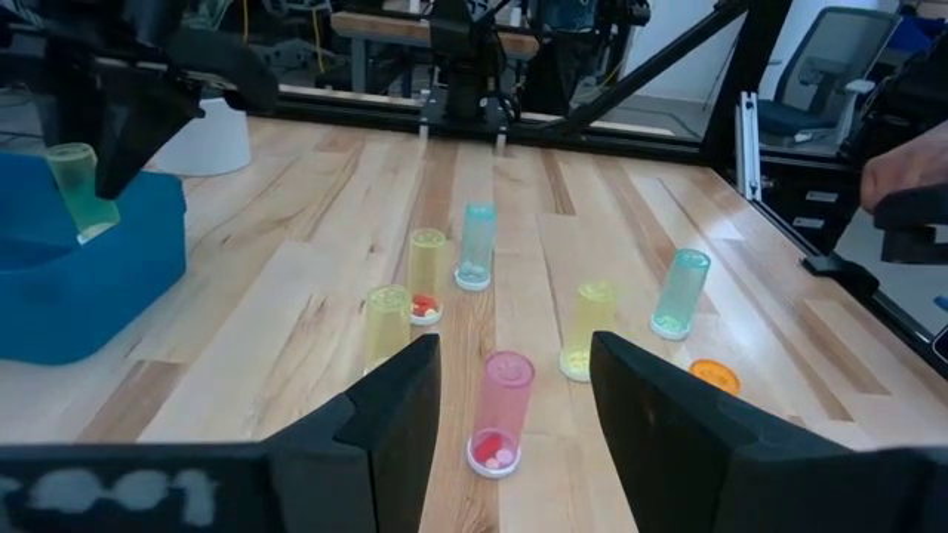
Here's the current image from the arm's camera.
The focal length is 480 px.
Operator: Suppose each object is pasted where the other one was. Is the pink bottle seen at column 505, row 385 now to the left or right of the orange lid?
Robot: right
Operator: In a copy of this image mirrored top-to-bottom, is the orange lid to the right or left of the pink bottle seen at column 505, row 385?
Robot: right
